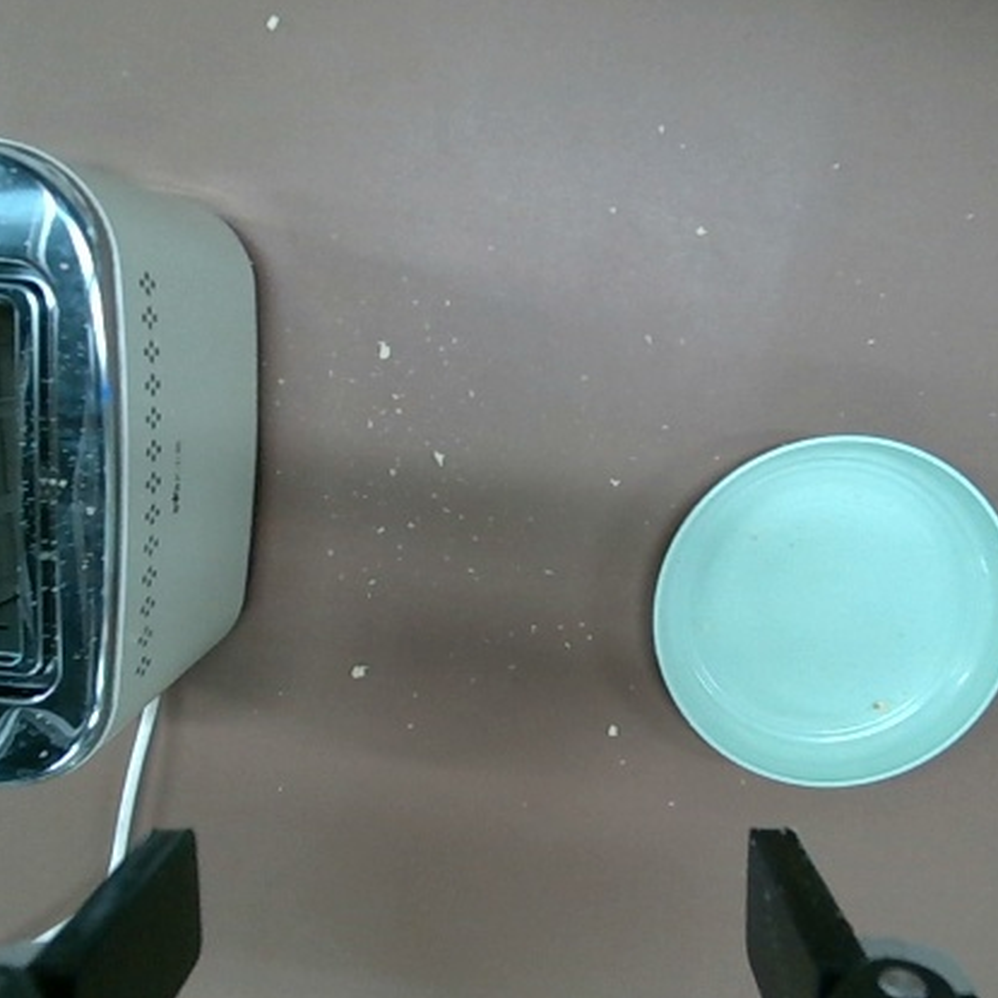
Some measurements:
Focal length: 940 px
**Question:** Suppose the gripper grabbed at its current spot and missed the toaster; from the camera's view, was the miss to the left or right of the toaster?
a. right b. left
**Answer:** a. right

**Question:** From the camera's view, which way, left or right, would the toaster need to slide to meet the gripper?
a. right b. left
**Answer:** a. right

**Question:** Placing a thin print of this photo face up on a lightbox and looking down, which side would the crumb-dotted blue plate at pixel x=840, y=592 appear on: right or left?
a. right b. left
**Answer:** a. right

